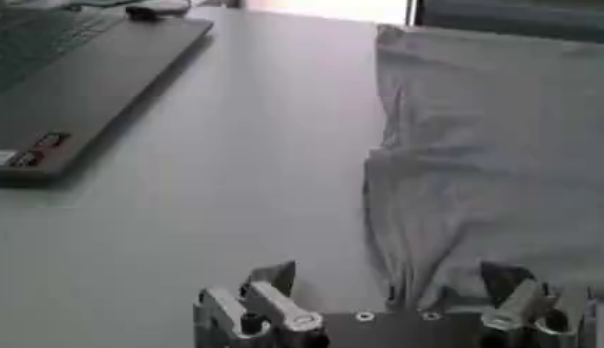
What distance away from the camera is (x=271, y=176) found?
1.026 ft

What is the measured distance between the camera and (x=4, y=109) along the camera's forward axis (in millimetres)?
365

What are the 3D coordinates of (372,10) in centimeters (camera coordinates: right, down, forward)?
(27.0, -62.2, 171.2)

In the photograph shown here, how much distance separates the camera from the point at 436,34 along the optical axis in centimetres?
61.9

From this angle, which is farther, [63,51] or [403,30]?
[403,30]

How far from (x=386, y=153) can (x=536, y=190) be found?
0.343 ft

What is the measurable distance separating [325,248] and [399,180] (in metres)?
0.075

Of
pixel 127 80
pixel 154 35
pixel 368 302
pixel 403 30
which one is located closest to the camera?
pixel 368 302

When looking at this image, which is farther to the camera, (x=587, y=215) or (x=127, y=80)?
(x=127, y=80)

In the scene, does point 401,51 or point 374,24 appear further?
point 374,24

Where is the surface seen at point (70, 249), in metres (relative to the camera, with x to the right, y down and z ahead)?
(-0.117, 0.038, 0.255)

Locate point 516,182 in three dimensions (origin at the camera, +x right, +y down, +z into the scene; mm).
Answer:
(148, 6, 301)

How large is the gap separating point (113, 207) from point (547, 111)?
36.6 centimetres

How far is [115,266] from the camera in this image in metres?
0.244

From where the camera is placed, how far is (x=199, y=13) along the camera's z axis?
67.3 cm

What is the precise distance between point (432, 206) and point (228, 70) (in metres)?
0.283

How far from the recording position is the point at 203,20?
0.588 metres

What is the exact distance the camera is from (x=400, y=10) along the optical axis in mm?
1675

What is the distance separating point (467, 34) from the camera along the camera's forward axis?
0.624m

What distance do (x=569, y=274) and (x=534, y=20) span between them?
105.0cm

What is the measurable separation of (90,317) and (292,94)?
0.267m

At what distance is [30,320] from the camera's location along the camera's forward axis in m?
0.216

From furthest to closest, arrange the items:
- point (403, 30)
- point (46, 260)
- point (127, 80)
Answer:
point (403, 30)
point (127, 80)
point (46, 260)
